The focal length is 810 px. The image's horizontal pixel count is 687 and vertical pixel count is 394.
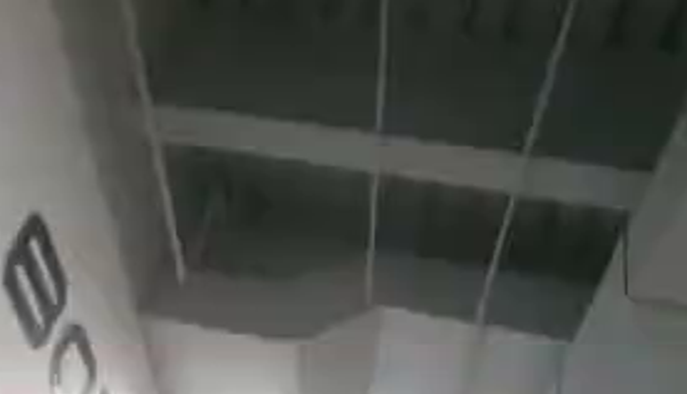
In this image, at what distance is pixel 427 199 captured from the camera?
14.360 feet

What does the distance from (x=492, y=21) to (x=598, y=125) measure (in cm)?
66.8

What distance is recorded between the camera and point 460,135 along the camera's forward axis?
3347 mm

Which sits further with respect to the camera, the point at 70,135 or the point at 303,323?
the point at 303,323

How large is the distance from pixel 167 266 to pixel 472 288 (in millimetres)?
1768

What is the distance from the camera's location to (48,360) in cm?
343.2

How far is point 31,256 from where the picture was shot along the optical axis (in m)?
3.114

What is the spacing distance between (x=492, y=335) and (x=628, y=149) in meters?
1.421

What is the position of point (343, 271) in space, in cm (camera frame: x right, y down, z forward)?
(-2.1, 43.6, 478.7)

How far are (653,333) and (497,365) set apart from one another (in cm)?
143.2

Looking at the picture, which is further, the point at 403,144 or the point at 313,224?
the point at 313,224

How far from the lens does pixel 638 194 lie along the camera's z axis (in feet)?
10.646

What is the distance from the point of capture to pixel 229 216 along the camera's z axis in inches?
200.15

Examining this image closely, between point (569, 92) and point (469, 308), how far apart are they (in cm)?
137.2

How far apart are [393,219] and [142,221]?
4.495 ft

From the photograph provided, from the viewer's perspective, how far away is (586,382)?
3513mm

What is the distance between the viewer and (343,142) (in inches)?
136.35

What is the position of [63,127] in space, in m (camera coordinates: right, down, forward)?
(-1.155, -0.291, 3.218)

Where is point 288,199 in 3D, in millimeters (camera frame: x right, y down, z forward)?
(-340, 18, 4822)

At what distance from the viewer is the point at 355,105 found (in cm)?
351.1

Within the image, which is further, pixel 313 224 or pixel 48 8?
pixel 313 224
